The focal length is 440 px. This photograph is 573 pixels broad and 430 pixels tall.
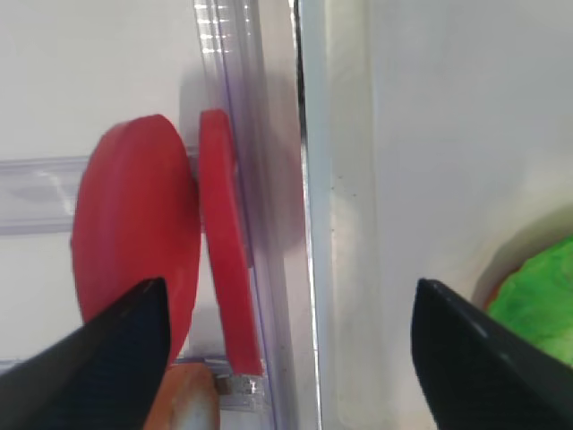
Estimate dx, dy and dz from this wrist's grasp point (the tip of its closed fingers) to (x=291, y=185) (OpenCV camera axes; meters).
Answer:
(0.001, -0.032, 0.061)

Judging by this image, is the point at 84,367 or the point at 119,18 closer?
the point at 84,367

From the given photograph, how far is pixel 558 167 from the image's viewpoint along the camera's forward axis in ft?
0.556

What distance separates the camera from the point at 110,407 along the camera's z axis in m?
0.085

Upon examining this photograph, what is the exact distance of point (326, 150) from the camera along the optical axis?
0.174 meters

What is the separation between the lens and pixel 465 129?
0.166 metres

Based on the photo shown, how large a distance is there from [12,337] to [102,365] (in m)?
0.188

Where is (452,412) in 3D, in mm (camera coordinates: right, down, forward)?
(35, 46, 95)

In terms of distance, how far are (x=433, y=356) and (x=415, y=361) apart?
0.013 meters

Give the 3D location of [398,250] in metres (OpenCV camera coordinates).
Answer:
(0.049, 0.024, 0.193)

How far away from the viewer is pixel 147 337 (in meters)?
0.103

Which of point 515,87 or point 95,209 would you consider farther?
point 515,87

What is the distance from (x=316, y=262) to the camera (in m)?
0.199

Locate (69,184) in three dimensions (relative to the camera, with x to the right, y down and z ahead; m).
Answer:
(-0.092, -0.005, 0.187)

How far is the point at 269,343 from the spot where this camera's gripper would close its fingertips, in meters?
0.113

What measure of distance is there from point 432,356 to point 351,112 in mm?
94

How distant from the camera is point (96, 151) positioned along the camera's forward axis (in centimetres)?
11.4

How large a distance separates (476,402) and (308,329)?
139mm

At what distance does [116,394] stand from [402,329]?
6.16 inches

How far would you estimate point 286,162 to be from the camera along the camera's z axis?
0.178 metres

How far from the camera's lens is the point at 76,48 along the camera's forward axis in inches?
6.40

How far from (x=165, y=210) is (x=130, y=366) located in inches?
2.13

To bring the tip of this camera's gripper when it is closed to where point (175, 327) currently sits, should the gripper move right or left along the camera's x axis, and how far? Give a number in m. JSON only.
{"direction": "left", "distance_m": 0.037}

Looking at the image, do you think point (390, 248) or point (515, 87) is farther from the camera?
point (390, 248)

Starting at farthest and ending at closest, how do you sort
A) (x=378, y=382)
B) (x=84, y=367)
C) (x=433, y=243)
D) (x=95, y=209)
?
(x=378, y=382)
(x=433, y=243)
(x=95, y=209)
(x=84, y=367)

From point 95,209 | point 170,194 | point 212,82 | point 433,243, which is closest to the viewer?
point 95,209

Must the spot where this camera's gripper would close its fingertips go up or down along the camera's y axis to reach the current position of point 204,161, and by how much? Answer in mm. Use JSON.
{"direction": "up", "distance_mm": 36}
